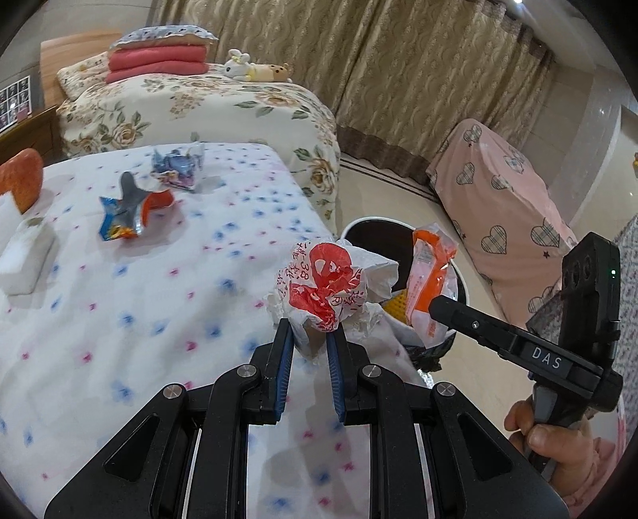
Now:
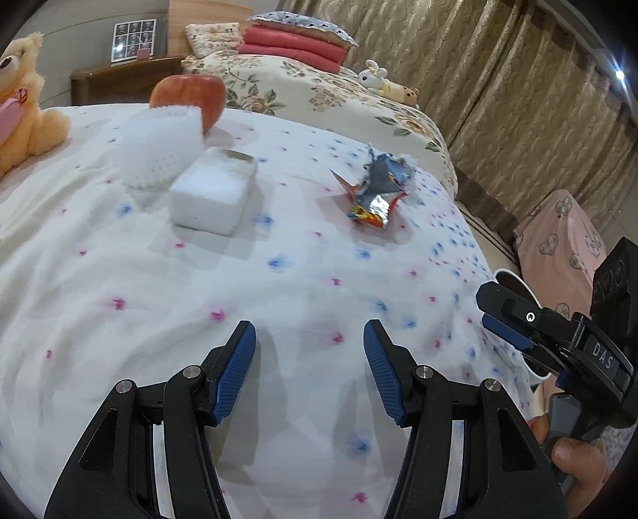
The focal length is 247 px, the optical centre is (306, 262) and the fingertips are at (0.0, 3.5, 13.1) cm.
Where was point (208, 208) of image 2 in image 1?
[10, 279]
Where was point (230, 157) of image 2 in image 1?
[29, 227]
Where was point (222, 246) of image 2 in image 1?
[29, 302]
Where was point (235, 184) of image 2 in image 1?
[23, 252]
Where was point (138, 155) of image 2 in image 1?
out of view
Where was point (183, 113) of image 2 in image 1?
[2, 201]
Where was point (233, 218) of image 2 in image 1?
[27, 279]
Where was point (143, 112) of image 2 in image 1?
out of view
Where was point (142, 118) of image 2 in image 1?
out of view
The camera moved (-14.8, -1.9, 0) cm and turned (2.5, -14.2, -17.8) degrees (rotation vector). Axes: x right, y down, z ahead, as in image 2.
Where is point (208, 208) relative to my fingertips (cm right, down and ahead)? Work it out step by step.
Same point in image 1: (10, 279)
Lens distortion: too large to triangulate
Estimated depth ≈ 14.2 cm
Right of the camera ≈ -6.1 cm
Down from the camera ≈ -3.3 cm
From the fingertips = (right, down, depth) - fingertips = (-6.1, -3.3, 14.2) - (0.0, 3.5, 13.1) = (-6.1, -6.8, 1.1) cm
If I closed now, would that point be between the fingertips? no
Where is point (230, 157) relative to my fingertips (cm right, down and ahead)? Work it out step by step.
Same point in image 1: (29, 227)
Lens distortion: too large to triangulate
Estimated depth ≈ 17.7 cm
Right of the camera ≈ -6.1 cm
Down from the camera ≈ -8.3 cm
From the fingertips = (right, down, depth) - fingertips = (-6.1, -8.3, 17.7) - (0.0, 3.5, 13.1) = (-6.1, -11.8, 4.6) cm
If I closed now, would that point be between the fingertips? no
